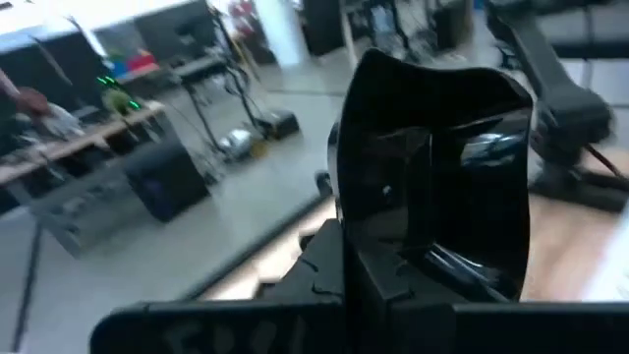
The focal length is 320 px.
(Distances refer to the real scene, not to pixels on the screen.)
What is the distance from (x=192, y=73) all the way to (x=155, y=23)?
50.2 cm

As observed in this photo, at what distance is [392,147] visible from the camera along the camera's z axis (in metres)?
0.13

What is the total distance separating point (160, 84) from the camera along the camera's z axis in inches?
133.70

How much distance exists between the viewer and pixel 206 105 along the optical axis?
11.873 feet

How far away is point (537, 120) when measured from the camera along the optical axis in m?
0.47

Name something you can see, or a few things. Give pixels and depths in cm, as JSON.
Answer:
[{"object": "black wavy-edged plate", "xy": [431, 187], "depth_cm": 13.9}]

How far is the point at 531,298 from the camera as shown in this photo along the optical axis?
0.39m

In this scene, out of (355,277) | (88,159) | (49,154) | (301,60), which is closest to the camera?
(355,277)

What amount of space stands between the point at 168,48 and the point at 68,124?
3.522ft

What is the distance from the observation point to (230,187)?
291.0 centimetres

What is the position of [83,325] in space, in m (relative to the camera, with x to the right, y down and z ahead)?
(-1.430, 0.892, 1.921)

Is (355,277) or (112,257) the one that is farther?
(112,257)

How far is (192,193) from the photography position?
109.33 inches

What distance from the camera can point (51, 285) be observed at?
2.41 metres

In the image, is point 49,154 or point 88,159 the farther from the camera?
point 88,159

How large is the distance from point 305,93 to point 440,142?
186.09 inches

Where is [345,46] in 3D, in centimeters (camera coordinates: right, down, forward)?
(48.1, -226.5, 540.2)

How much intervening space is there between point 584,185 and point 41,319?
2910 millimetres
